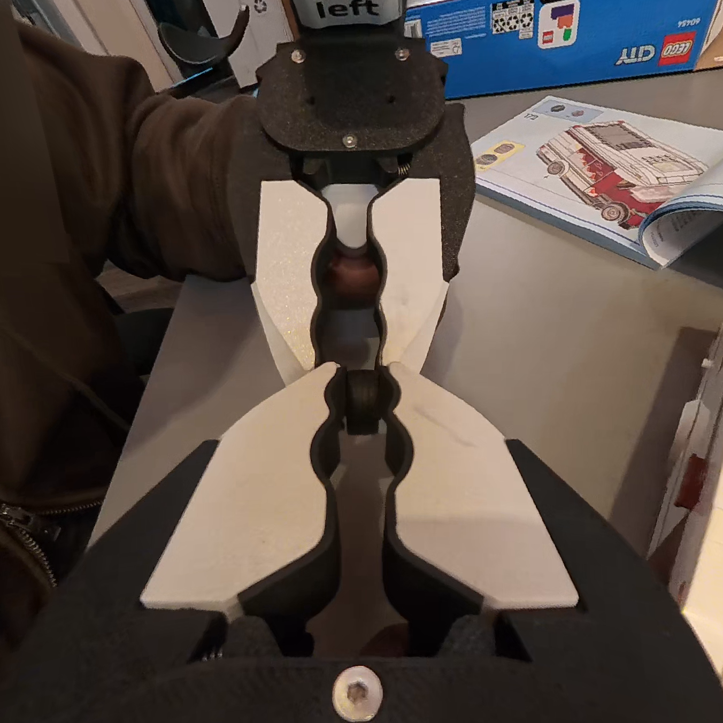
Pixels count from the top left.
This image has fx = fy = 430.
**Question:** What's the camera depth reading for pixel [467, 552] (mm)? Reply in plain English.
**Answer:** I'd say 68 mm.

**Question:** distance pixel [88, 60] and pixel [121, 678]
(Unit: mm) Reply in plain English.
**Answer:** Approximately 398 mm.

**Question:** Taking pixel [665, 454] as the reference, how far behind it is pixel [88, 60] in depth (mm)? Reply in plain English.
**Answer:** Pixel [88, 60] sits 144 mm further back.

**Question:** Compute the norm of the vector from pixel [665, 454] to pixel [467, 552]. (Unit: mm) Reply in plain English.
**Answer:** Approximately 156 mm.

**Question:** Any idea how far pixel [523, 400] is from pixel [532, 453] (mm)? Reply in plain English.
**Answer:** Straight line: 131 mm.

**Question:** What's the depth of pixel [532, 453] in this frame (mm)? Reply in plain English.
**Answer:** 89 mm, roughly.

**Question:** Which of pixel [121, 678] and pixel [430, 313] is the camera farther from? Reply in plain English.
**Answer:** Pixel [430, 313], by depth.

**Question:** Give me the range from the camera to pixel [523, 400]. (Unit: mm) Reply in plain English.
**Answer:** Pixel [523, 400] sits about 212 mm away.

